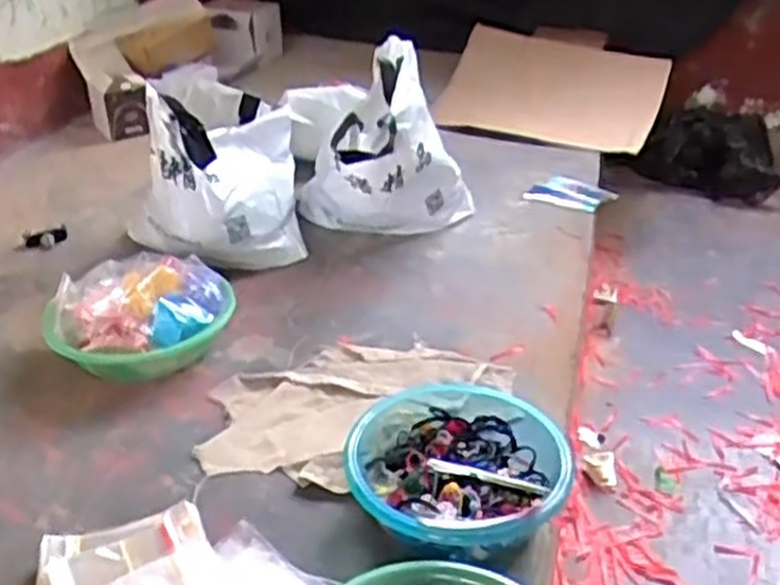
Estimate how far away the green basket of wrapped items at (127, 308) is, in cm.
109.7
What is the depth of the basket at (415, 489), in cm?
87.8
